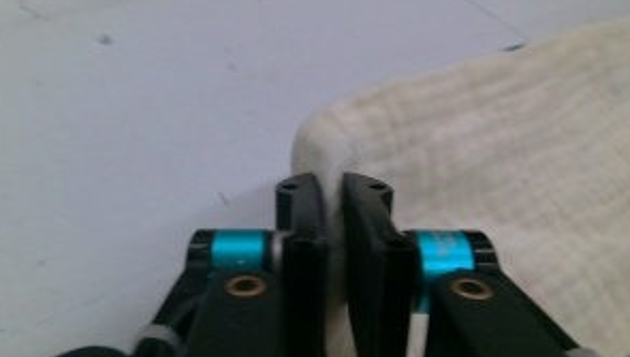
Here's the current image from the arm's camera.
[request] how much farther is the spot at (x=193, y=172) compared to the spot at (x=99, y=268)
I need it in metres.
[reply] 0.029
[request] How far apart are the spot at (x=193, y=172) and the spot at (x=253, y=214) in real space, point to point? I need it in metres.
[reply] 0.028
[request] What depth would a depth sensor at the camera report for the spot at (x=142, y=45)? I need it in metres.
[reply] 0.204
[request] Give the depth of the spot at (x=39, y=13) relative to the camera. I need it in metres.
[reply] 0.206
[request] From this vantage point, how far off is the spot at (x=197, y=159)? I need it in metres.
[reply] 0.168
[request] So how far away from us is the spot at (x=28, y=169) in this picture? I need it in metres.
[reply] 0.152
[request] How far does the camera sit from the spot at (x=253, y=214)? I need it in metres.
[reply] 0.157
